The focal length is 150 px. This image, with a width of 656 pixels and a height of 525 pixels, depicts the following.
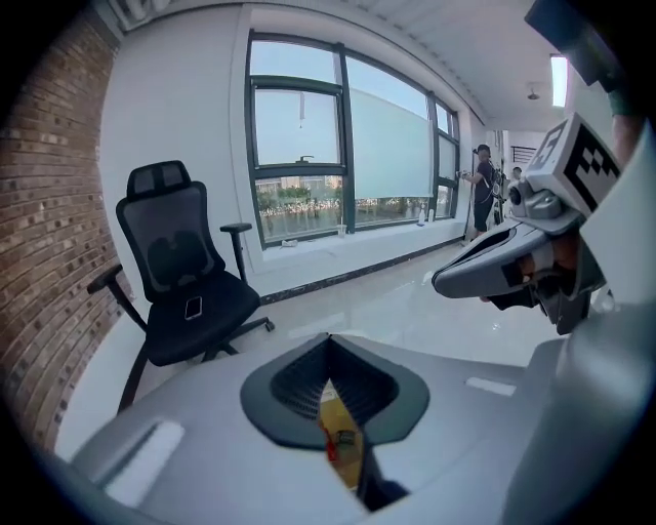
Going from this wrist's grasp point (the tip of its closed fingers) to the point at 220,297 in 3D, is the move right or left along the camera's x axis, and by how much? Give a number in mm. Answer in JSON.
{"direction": "left", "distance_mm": 485}

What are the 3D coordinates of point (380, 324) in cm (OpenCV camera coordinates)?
(37.0, 43.5, 98.7)

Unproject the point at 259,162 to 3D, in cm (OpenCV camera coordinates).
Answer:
(-55.2, -81.5, 108.7)

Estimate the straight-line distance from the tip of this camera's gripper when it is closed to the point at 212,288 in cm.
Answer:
81.7

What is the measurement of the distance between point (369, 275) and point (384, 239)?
1.340ft

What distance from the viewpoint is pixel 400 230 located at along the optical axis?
1718mm

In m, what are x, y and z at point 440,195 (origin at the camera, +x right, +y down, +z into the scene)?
(1.993, -1.164, 2.240)

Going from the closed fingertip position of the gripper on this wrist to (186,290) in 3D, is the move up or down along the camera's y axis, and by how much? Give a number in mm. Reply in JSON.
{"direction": "down", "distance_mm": 105}

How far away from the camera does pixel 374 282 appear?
1.450 meters

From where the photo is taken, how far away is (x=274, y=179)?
1.210m

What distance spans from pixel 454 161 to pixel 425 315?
303.9cm

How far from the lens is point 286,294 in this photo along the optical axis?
1.266 metres

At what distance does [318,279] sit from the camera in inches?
53.01

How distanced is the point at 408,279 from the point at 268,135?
6.082ft

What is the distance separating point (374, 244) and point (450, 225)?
1.751 m

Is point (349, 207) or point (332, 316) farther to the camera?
point (349, 207)

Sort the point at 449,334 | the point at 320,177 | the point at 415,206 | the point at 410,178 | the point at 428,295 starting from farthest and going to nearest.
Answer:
the point at 415,206
the point at 410,178
the point at 320,177
the point at 428,295
the point at 449,334

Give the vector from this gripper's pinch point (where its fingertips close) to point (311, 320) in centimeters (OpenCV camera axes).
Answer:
(-12.1, 37.1, 95.2)

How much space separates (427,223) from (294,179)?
79.70 inches

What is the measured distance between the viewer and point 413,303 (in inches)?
45.01

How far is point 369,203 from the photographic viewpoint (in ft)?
5.576

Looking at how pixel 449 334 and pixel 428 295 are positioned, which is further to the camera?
pixel 428 295

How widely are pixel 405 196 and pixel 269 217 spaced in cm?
175.8

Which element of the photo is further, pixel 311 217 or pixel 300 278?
pixel 311 217

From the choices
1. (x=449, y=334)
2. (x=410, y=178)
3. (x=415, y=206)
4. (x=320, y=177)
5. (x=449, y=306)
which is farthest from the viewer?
(x=415, y=206)

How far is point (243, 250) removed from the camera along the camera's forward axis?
0.999 meters

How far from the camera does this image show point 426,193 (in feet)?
6.766
